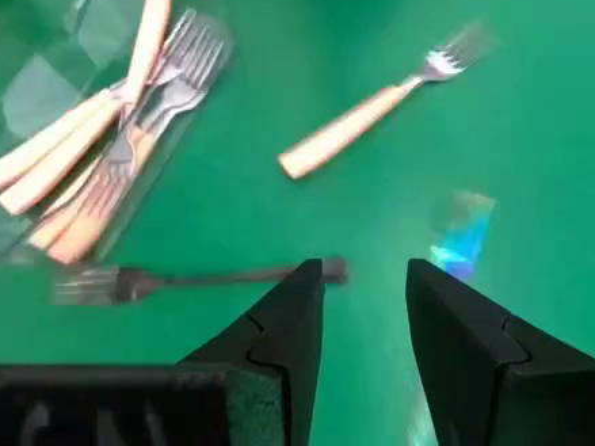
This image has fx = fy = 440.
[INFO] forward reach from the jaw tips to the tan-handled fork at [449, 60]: 11.1 inches.
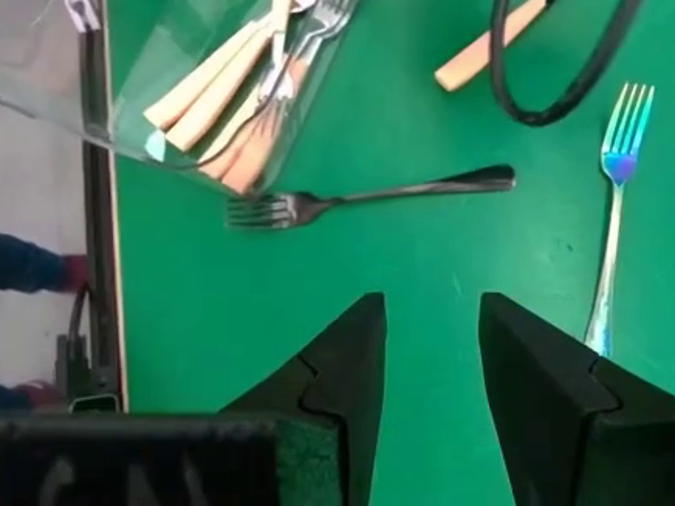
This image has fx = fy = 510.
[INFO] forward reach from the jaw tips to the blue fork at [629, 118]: 10.9 inches.
